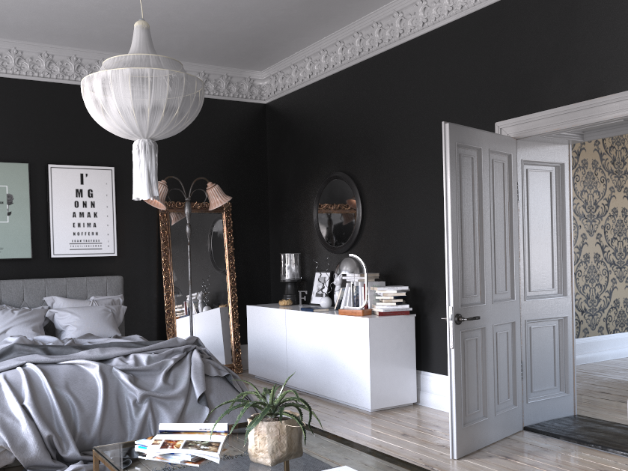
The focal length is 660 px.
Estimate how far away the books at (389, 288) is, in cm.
639.5
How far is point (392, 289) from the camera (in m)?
6.397
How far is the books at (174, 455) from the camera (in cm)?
300.1
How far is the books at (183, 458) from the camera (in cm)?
296.8
